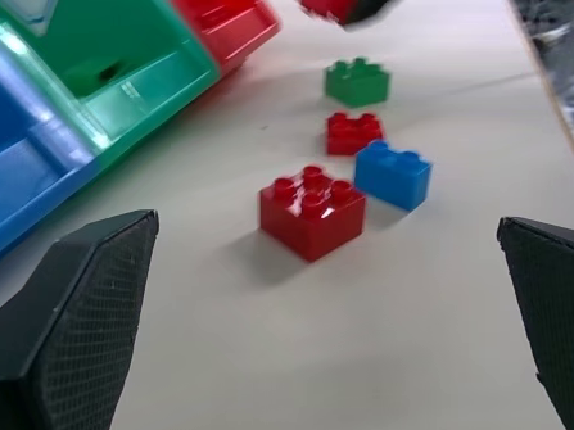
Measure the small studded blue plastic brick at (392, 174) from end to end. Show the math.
True size ~ 3.6 cm
Opposite edges: (356, 162), (427, 187)
Apparent size = sqrt((427 - 356)**2 + (187 - 162)**2) = 75 px
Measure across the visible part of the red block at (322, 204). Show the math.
True size ~ 3.9 cm
Opposite edges: (272, 234), (352, 187)
Apparent size = sqrt((352 - 272)**2 + (234 - 187)**2) = 93 px
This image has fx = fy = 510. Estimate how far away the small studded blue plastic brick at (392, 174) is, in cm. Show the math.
Distance from the camera = focal length * true size / apparent size = 510 * 3.6 / 75 = 24.5 cm
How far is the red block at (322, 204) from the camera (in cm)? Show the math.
Distance from the camera = focal length * true size / apparent size = 510 * 3.9 / 93 = 21.4 cm
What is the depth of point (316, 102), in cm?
34.9
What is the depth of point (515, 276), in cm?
9.5
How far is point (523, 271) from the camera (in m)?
0.092
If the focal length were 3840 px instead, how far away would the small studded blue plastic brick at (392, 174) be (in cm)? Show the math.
Distance from the camera = focal length * true size / apparent size = 3840 * 3.6 / 75 = 184.3 cm
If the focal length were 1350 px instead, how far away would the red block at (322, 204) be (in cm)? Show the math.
Distance from the camera = focal length * true size / apparent size = 1350 * 3.9 / 93 = 56.6 cm
